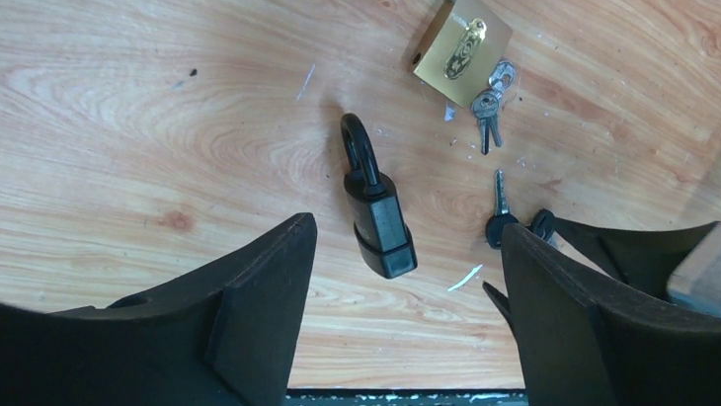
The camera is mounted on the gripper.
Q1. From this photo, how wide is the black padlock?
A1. 3 centimetres

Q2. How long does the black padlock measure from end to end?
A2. 9 centimetres

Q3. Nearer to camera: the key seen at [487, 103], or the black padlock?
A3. the black padlock

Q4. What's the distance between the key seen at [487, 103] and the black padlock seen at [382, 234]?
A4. 12 centimetres

